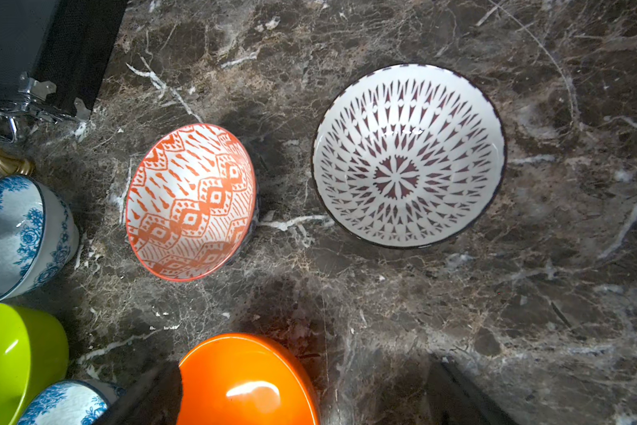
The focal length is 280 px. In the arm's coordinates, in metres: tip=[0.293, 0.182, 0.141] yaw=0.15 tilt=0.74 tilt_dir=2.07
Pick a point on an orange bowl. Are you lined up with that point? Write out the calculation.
Orange bowl: pixel (247, 404)
Going straight down, the gripper lands at: (352, 322)
Offset right in the image ≈ -0.081 m
Offset up in the image ≈ -0.059 m
Image right, in the arm's axes = (cos(yaw), sin(yaw)) = (cos(0.15), sin(0.15)) = (0.989, 0.149)
Image up, in the arm's axes = (-sin(yaw), cos(yaw)) = (-0.149, 0.989)
Move = offset right × image right + offset up × image up = -0.081 × (0.989, 0.149) + (-0.059) × (-0.149, 0.989) = (-0.071, -0.070) m
Target = tip + move = (0.293, 0.182) + (-0.071, -0.070) = (0.222, 0.112) m
Length of the move = √((-0.071)² + (-0.070)²) = 0.100 m
Lined up (within 0.02 m)? 0.100 ≥ 0.02, so no
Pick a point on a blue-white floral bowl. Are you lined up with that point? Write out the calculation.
Blue-white floral bowl: pixel (21, 211)
Going straight down, the gripper lands at: (352, 322)
Offset right in the image ≈ -0.350 m
Offset up in the image ≈ 0.097 m
Image right, in the arm's axes = (cos(yaw), sin(yaw)) = (cos(0.15), sin(0.15)) = (0.989, 0.149)
Image up, in the arm's axes = (-sin(yaw), cos(yaw)) = (-0.149, 0.989)
Move = offset right × image right + offset up × image up = -0.350 × (0.989, 0.149) + 0.097 × (-0.149, 0.989) = (-0.361, 0.044) m
Target = tip + move = (0.293, 0.182) + (-0.361, 0.044) = (-0.068, 0.226) m
Length of the move = √((-0.361)² + 0.044²) = 0.364 m
Lined up (within 0.02 m)? 0.364 ≥ 0.02, so no
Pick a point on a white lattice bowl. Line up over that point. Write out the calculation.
White lattice bowl: pixel (409, 156)
Going straight down, the gripper lands at: (352, 322)
Offset right in the image ≈ 0.050 m
Offset up in the image ≈ 0.119 m
Image right, in the arm's axes = (cos(yaw), sin(yaw)) = (cos(0.15), sin(0.15)) = (0.989, 0.149)
Image up, in the arm's axes = (-sin(yaw), cos(yaw)) = (-0.149, 0.989)
Move = offset right × image right + offset up × image up = 0.050 × (0.989, 0.149) + 0.119 × (-0.149, 0.989) = (0.032, 0.125) m
Target = tip + move = (0.293, 0.182) + (0.032, 0.125) = (0.325, 0.307) m
Length of the move = √(0.032² + 0.125²) = 0.129 m
Lined up to begin with (within 0.02 m)? 0.129 ≥ 0.02, so no
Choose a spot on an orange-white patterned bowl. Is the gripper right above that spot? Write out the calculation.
Orange-white patterned bowl: pixel (193, 189)
Going straight down, the gripper lands at: (352, 322)
Offset right in the image ≈ -0.142 m
Offset up in the image ≈ 0.107 m
Image right, in the arm's axes = (cos(yaw), sin(yaw)) = (cos(0.15), sin(0.15)) = (0.989, 0.149)
Image up, in the arm's axes = (-sin(yaw), cos(yaw)) = (-0.149, 0.989)
Move = offset right × image right + offset up × image up = -0.142 × (0.989, 0.149) + 0.107 × (-0.149, 0.989) = (-0.156, 0.085) m
Target = tip + move = (0.293, 0.182) + (-0.156, 0.085) = (0.137, 0.267) m
Length of the move = √((-0.156)² + 0.085²) = 0.178 m
Lined up (within 0.02 m)? 0.178 ≥ 0.02, so no
